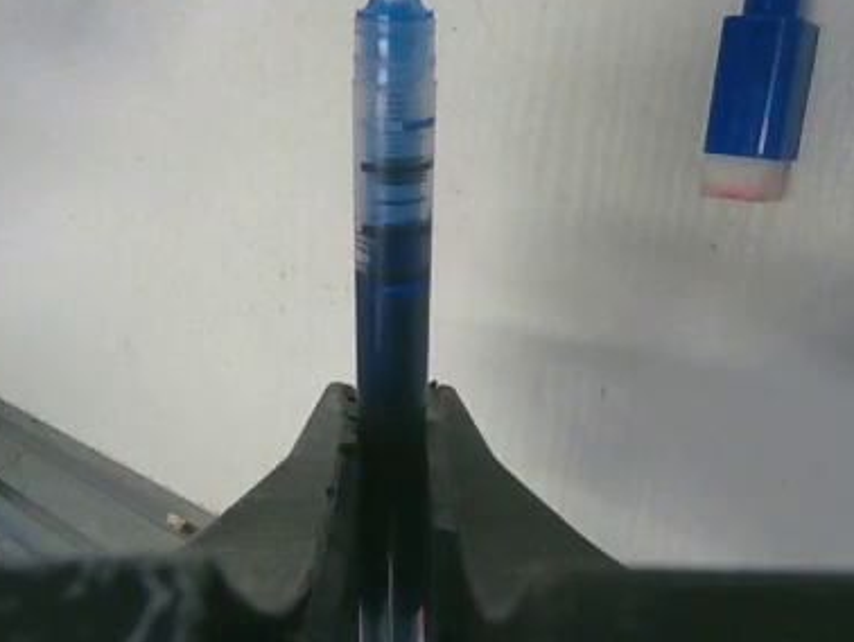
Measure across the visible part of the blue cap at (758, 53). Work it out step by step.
True size ≈ 1.4 cm
Opposite edges: (722, 47), (811, 62)
Size in pixels = √((811 - 722)² + (62 - 47)²) = 90 px
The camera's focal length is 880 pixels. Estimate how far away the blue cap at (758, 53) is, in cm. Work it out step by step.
Depth = focal length × true size / size in pixels = 880 × 1.4 / 90 = 13.7 cm
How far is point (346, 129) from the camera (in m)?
0.218
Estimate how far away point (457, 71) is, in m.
0.194
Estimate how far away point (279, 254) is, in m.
0.239
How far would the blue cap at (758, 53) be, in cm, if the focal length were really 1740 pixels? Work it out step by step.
Depth = focal length × true size / size in pixels = 1740 × 1.4 / 90 = 27.1 cm
